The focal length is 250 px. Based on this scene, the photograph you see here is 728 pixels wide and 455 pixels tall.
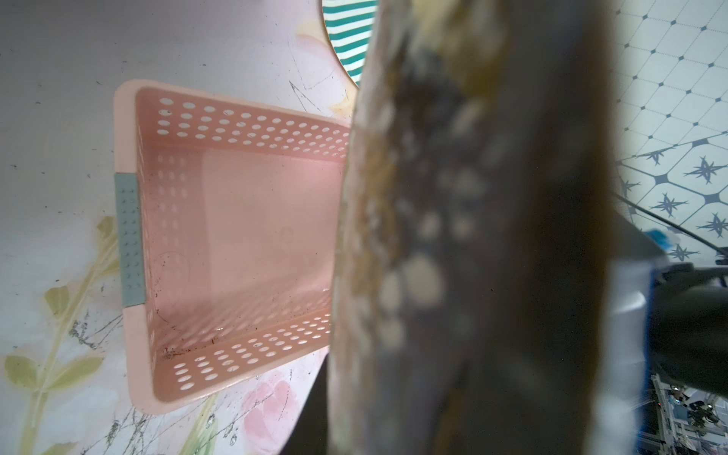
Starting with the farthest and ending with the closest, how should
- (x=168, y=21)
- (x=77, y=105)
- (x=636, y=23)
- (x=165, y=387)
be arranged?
(x=636, y=23), (x=168, y=21), (x=77, y=105), (x=165, y=387)

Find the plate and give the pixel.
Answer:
(351,33)

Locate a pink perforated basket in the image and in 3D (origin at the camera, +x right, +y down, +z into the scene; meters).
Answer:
(237, 243), at (-0.130, 0.022, 0.274)

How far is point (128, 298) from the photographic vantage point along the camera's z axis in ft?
0.515

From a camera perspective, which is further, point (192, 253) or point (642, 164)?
point (642, 164)

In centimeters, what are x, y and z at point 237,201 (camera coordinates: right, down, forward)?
(-13.3, -2.1, 28.2)

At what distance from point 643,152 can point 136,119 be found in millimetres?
816

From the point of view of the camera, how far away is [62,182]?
20.3cm

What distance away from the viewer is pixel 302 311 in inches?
12.08

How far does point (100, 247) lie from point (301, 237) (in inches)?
7.06

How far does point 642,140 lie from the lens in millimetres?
517

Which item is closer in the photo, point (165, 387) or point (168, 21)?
point (165, 387)

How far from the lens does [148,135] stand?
0.748 ft

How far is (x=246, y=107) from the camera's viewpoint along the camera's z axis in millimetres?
227

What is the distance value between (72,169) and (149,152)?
5.3cm

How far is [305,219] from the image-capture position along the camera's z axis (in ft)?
1.083

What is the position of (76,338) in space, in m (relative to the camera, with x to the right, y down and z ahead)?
(-0.216, 0.084, 0.195)

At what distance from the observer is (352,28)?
447mm

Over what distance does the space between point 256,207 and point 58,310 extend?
0.168 meters
